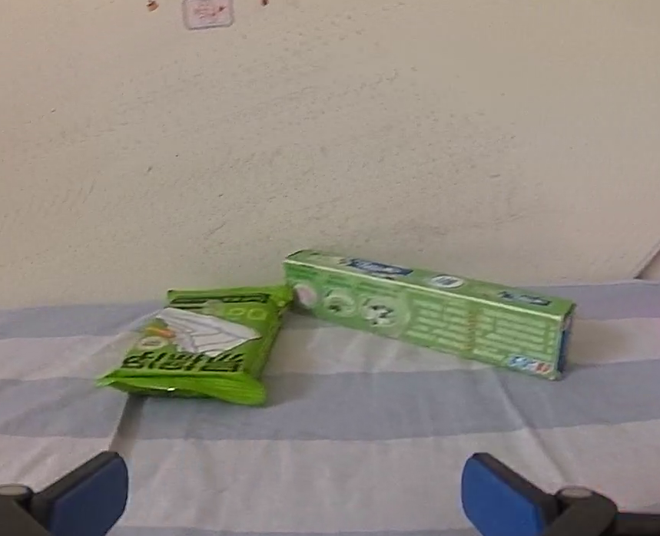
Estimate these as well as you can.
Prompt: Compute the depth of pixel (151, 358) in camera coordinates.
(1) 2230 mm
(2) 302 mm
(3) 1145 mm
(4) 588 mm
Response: 2

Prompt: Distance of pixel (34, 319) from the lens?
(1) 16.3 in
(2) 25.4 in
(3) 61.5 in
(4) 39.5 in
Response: 1

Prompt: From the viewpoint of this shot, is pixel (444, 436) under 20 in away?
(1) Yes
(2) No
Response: 1

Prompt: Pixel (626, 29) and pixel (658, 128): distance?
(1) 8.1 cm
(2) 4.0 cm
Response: 1

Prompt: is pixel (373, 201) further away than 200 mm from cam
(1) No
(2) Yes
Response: 2

